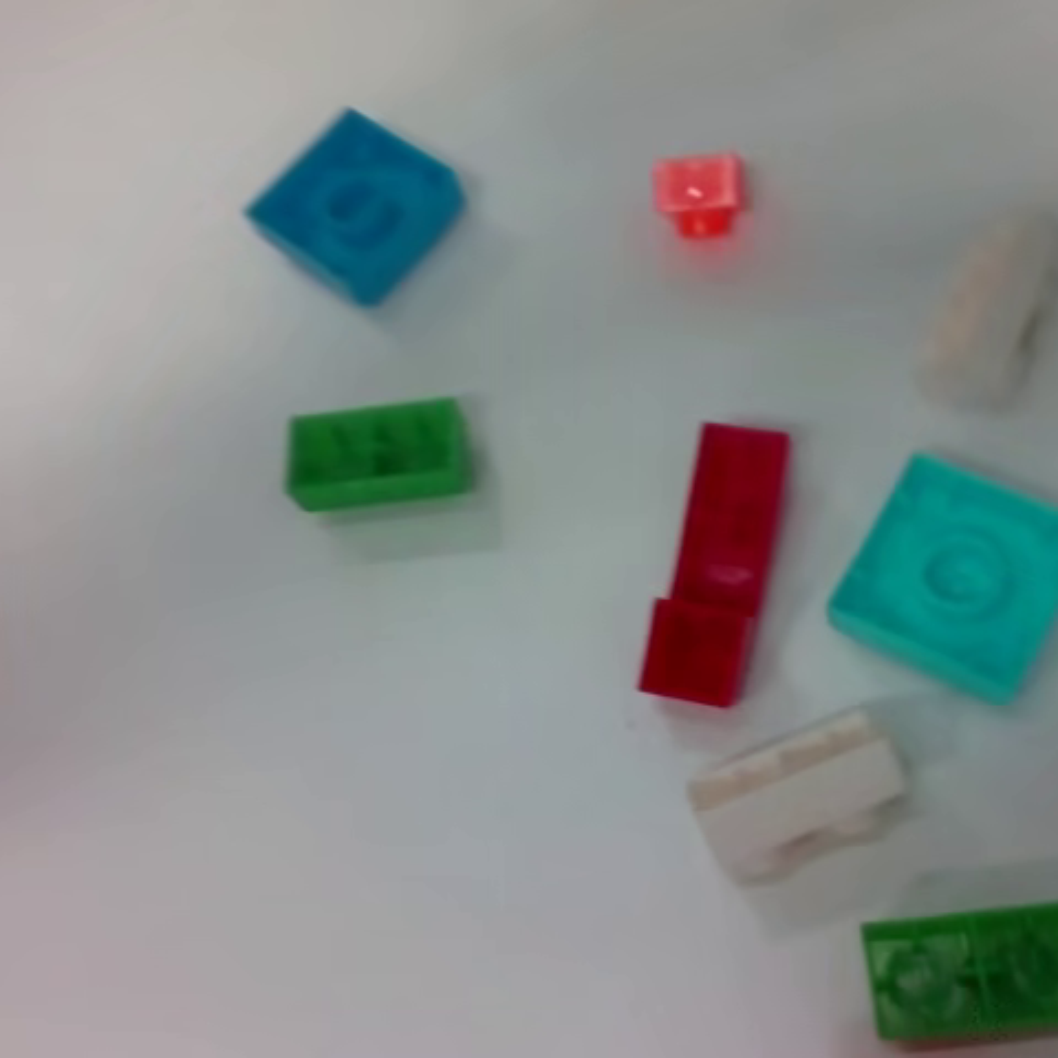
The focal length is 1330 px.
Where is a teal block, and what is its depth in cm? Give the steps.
Pixel: (964, 578)
Opposite edges: (870, 529), (1056, 621)
Size in pixels = √((1056 - 870)² + (621 - 529)²) = 208 px
Physical size ≈ 3.2 cm
Depth = focal length × physical size / size in pixels = 1330 × 3.2 / 208 = 20.5 cm
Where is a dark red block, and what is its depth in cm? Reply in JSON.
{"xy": [717, 563], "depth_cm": 22.4}
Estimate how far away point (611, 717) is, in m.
0.226
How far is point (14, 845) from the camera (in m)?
0.237
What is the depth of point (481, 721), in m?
0.230
